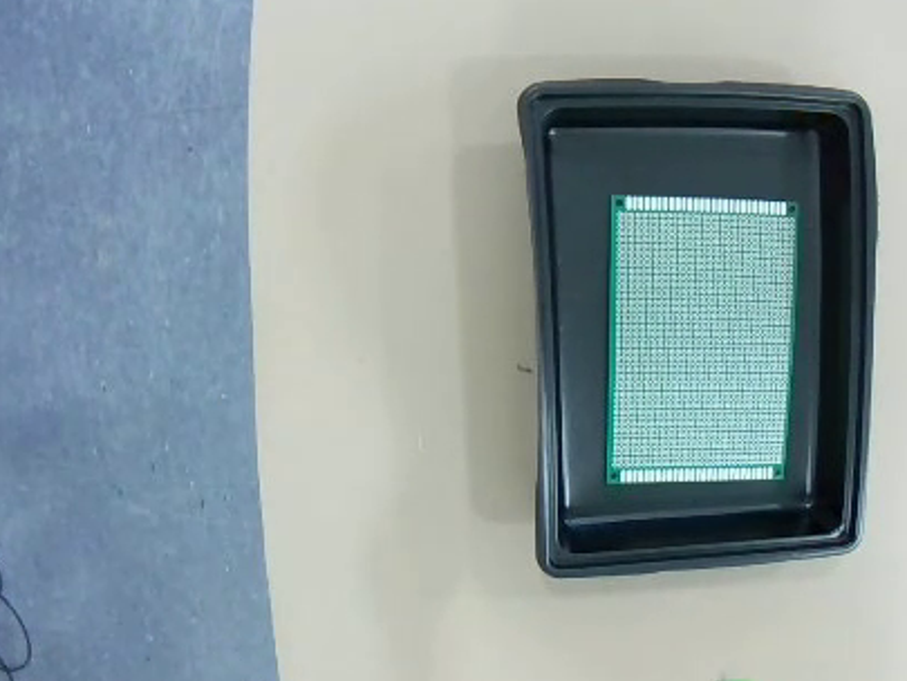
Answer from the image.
- What's the physical length of the green speckled board at <704, 341>?
a) 4.7 inches
b) 8.0 inches
c) 23.5 inches
d) 13.7 inches
- a
- Determine the distance from the green speckled board at <704, 341> to the shallow black rectangular plastic tray at <545, 355>.
a) 3.0 inches
b) 1.7 inches
c) 5.3 inches
d) 1.0 inches
- a
- I want to know how far the shallow black rectangular plastic tray at <545, 355> is from the camera.
a) 20.2 inches
b) 11.5 inches
c) 6.5 inches
- b
- Find the distance between the green speckled board at <704, 341> and the camera.
a) 12.8 inches
b) 7.5 inches
- a
